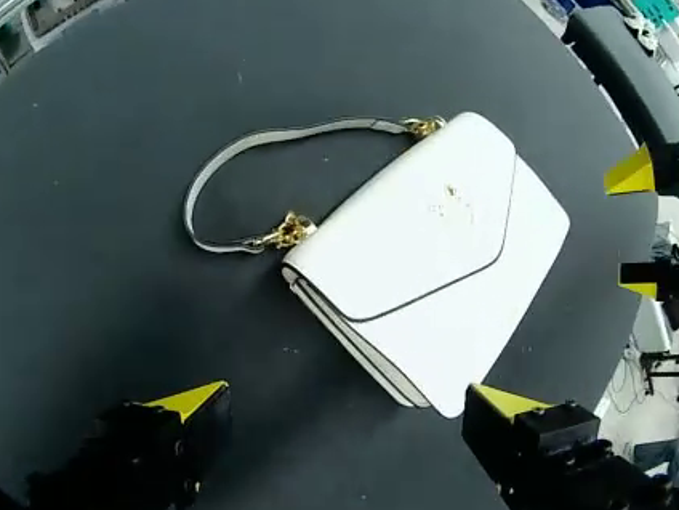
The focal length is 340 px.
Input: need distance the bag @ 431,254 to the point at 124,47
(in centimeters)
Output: Around 33.6cm, point to point.
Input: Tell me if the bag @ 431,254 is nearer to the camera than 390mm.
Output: Yes.
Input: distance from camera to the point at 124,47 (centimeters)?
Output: Estimated at 23.3cm.
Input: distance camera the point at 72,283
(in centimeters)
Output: Close to 18.6cm.
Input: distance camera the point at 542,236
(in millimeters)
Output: It's 233mm away.
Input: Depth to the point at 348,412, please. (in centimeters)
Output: I'd estimate 21.9cm.
